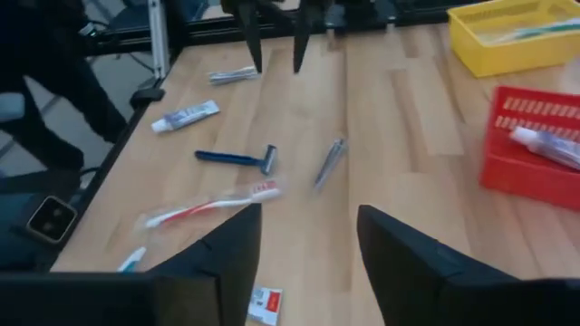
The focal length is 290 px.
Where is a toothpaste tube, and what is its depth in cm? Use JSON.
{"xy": [190, 114], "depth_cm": 44.5}
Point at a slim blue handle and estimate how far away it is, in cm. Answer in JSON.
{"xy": [204, 155], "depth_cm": 39.4}
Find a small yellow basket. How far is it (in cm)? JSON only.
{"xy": [484, 23], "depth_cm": 44.5}
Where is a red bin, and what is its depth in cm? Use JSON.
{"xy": [520, 173], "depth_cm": 26.9}
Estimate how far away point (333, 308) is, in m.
0.260
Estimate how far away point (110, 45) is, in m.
0.642
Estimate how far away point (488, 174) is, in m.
0.291
